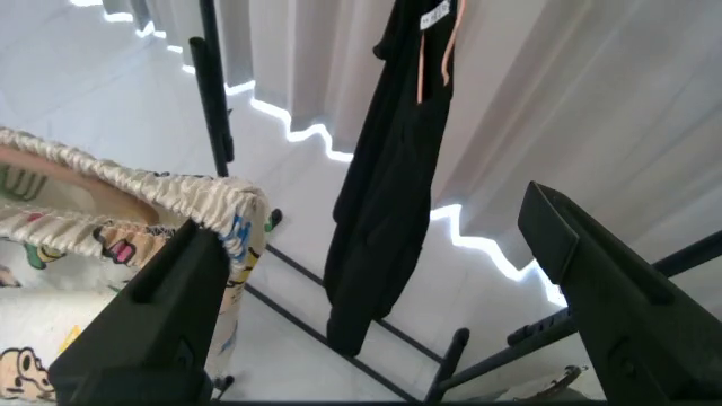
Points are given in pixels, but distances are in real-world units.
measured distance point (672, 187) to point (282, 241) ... 1023 mm
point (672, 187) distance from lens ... 787 mm
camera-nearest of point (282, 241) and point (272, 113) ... point (282, 241)
